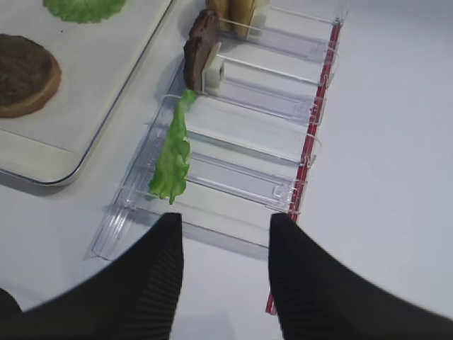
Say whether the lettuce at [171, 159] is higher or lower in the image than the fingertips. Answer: higher
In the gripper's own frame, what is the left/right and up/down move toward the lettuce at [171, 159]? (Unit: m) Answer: left 0.048 metres, then down 0.043 metres
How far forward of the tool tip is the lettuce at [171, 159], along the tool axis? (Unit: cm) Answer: roughly 17.7 centimetres
